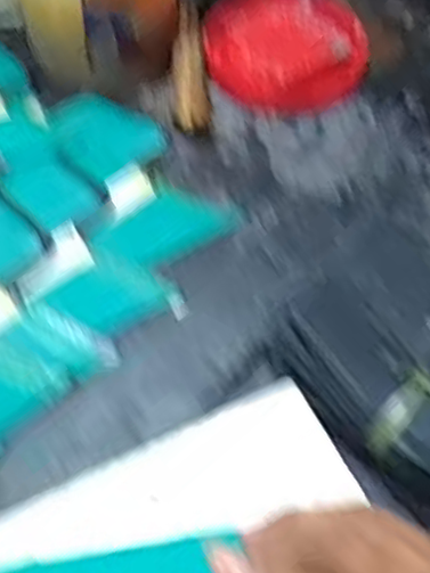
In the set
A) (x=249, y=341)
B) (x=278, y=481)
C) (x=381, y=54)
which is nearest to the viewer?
(x=278, y=481)

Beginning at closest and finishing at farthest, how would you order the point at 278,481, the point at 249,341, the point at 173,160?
the point at 278,481 < the point at 249,341 < the point at 173,160

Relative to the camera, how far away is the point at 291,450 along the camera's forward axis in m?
0.371

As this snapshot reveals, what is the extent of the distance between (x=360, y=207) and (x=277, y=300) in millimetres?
99

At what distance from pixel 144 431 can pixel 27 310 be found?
9.4cm

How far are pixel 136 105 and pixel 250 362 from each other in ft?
0.739

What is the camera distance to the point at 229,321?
431mm

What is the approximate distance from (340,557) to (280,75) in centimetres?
34.4

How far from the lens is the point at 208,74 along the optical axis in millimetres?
535

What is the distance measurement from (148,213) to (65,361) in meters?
0.110

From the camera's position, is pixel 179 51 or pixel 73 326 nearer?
pixel 73 326

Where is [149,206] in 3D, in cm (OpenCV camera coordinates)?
(-4.1, -5.1, 47.2)

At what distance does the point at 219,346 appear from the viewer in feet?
1.386

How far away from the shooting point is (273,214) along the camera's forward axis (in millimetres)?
476

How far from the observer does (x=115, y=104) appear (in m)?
0.530

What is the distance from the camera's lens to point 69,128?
1.663ft

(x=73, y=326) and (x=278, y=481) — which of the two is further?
(x=73, y=326)

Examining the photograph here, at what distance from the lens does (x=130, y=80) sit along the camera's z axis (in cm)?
52.3

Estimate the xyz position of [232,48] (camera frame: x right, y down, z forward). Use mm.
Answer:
(12, -176, 538)

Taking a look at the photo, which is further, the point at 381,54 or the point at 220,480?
the point at 381,54

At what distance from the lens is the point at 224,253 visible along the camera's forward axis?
458 mm

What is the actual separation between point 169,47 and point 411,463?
330 mm

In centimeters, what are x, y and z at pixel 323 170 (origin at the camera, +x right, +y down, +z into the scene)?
(7.3, -7.9, 49.8)
